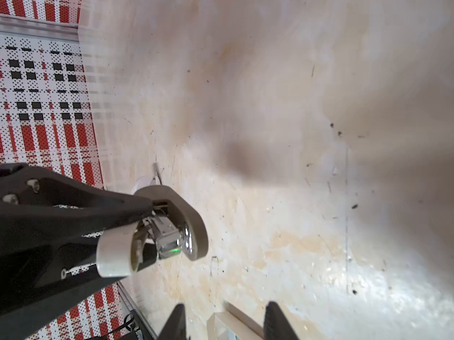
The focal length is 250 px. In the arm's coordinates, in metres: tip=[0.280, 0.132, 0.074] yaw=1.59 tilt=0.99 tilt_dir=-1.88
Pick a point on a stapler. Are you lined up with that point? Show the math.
Stapler: pixel (171, 232)
Where the gripper would land, going straight down: (323, 265)
Gap right in the picture ~ -0.054 m
Gap up in the picture ~ 0.015 m
Picture right, in the arm's axes = (cos(yaw), sin(yaw)) = (cos(1.59), sin(1.59)) = (-0.019, 1.000)
Picture up, in the arm's axes = (-sin(yaw), cos(yaw)) = (-1.000, -0.019)
Move = gap right * picture right + gap up * picture up = -0.054 * (-0.019, 1.000) + 0.015 * (-1.000, -0.019) = (-0.014, -0.054) m
Target = tip + move = (0.280, 0.132) + (-0.014, -0.054) = (0.266, 0.078) m
Length of the move = sqrt((-0.014)**2 + (-0.054)**2) = 0.056 m
Lined up (within 0.02 m)? 0.056 >= 0.02, so no
